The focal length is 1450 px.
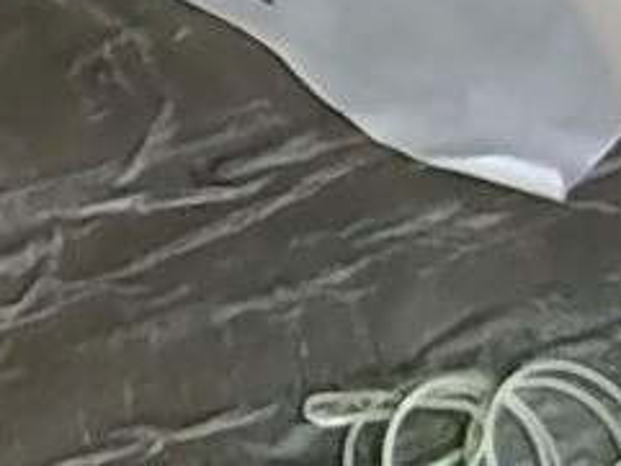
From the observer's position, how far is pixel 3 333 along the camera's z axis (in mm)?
339

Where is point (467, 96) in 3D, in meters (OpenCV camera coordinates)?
(0.038, -0.034, 0.367)

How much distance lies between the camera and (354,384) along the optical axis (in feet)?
1.139

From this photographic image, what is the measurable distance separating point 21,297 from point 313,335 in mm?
71

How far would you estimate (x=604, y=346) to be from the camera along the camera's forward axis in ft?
1.181

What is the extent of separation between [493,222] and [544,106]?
0.105 ft

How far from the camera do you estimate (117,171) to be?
0.358m

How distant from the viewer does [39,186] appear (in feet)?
1.155

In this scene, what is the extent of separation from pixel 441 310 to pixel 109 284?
0.265ft

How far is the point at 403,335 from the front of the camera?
354mm

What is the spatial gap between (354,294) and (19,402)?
0.085 m

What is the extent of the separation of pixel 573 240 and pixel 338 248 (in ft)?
0.193

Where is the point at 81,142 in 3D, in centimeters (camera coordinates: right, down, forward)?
(-5.7, -2.3, 35.8)

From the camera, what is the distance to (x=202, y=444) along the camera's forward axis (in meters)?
0.338

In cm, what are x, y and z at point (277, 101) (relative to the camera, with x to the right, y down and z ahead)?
(-0.9, -3.3, 37.0)

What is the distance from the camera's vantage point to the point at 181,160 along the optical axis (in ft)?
1.188

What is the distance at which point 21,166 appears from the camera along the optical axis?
35.3cm

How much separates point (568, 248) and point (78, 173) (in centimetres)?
12.2
